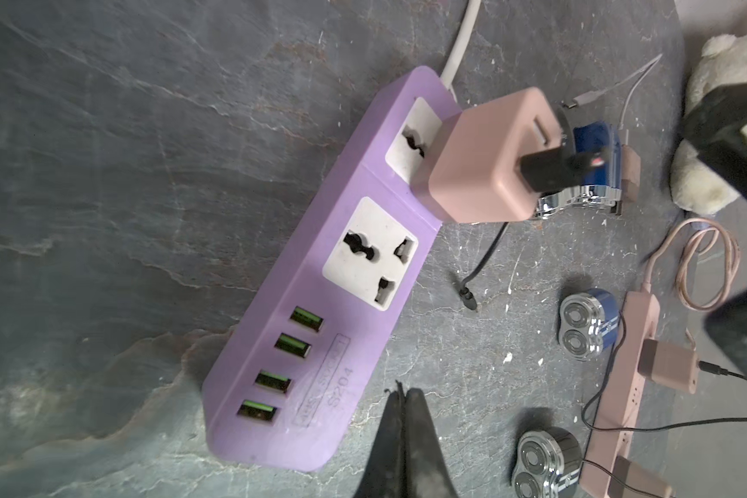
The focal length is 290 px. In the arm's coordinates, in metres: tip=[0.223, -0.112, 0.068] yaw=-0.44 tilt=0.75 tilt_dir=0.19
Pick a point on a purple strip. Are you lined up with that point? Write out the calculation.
Purple strip: pixel (306, 358)
Going straight down, the gripper lands at: (364, 376)
Gap right in the image ≈ -0.024 m
Gap up in the image ≈ 0.013 m
Image right, in the arm's axes = (cos(yaw), sin(yaw)) = (cos(-0.44), sin(-0.44)) = (0.905, -0.426)
Image up, in the arm's axes = (-sin(yaw), cos(yaw)) = (0.426, 0.905)
Move = gap right × image right + gap up × image up = -0.024 × (0.905, -0.426) + 0.013 × (0.426, 0.905) = (-0.016, 0.022) m
Goal = tip + move = (0.223, -0.112) + (-0.016, 0.022) = (0.207, -0.090) m
Distance to move = √((-0.016)² + 0.022²) = 0.027 m
Lined up (within 0.02 m)? 0.027 ≥ 0.02, so no
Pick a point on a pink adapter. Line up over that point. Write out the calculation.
Pink adapter: pixel (480, 164)
Going straight down, the gripper lands at: (364, 376)
Gap right in the image ≈ 0.021 m
Gap up in the image ≈ 0.075 m
Image right, in the arm's axes = (cos(yaw), sin(yaw)) = (cos(-0.44), sin(-0.44)) = (0.905, -0.426)
Image up, in the arm's axes = (-sin(yaw), cos(yaw)) = (0.426, 0.905)
Move = gap right × image right + gap up × image up = 0.021 × (0.905, -0.426) + 0.075 × (0.426, 0.905) = (0.051, 0.059) m
Goal = tip + move = (0.223, -0.112) + (0.051, 0.059) = (0.274, -0.053) m
Distance to move = √(0.051² + 0.059²) = 0.078 m
Lined up already (within 0.02 m)? 0.078 ≥ 0.02, so no
